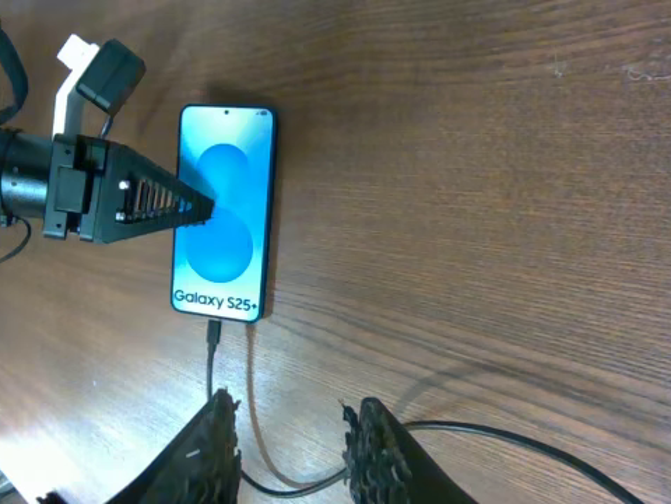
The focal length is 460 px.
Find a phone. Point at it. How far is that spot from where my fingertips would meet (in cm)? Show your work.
Where the fingertips would meet: pixel (298, 417), depth ~ 9.5 cm
Phone: pixel (227, 133), depth ~ 33.5 cm
Ahead = object depth - fingertip depth = 33.5 - 9.5 = 24.0 cm
Right of the fingertips ~ -5.3 cm
Down from the fingertips ~ -12.1 cm
Distance = sqrt(ahead**2 + right**2 + down**2) = sqrt(24.0**2 + (-5.3)**2 + (-12.1)**2) = 27.4 cm
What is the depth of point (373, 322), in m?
0.28
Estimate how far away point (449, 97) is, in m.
0.25
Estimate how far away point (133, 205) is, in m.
0.30
